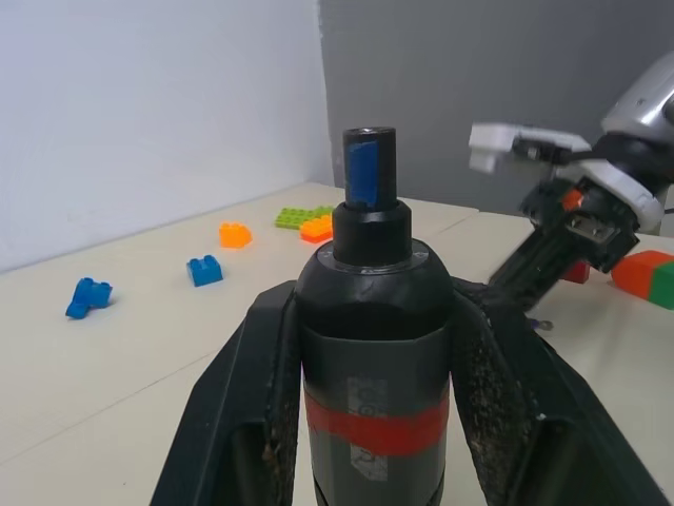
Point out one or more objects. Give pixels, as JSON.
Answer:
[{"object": "red band", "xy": [376, 432]}]

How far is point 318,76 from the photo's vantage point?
2.972 feet

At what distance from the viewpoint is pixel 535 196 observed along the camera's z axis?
25.9 centimetres

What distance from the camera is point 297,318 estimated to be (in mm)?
85

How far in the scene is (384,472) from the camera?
8.7 cm

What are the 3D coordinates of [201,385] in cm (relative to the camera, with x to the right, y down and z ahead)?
(-2.1, 2.0, 6.5)

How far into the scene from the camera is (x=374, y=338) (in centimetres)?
7.6

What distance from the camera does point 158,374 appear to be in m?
0.337

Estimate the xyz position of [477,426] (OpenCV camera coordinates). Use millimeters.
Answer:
(25, 30, 74)

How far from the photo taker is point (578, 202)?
0.242 metres

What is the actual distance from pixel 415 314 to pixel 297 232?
559 millimetres

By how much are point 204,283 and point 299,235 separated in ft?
0.582

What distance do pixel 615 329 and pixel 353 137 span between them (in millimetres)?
329

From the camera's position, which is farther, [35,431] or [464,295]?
[35,431]

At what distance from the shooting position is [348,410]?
83mm

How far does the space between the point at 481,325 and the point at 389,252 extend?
0.021 m

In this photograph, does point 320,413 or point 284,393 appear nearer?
point 284,393
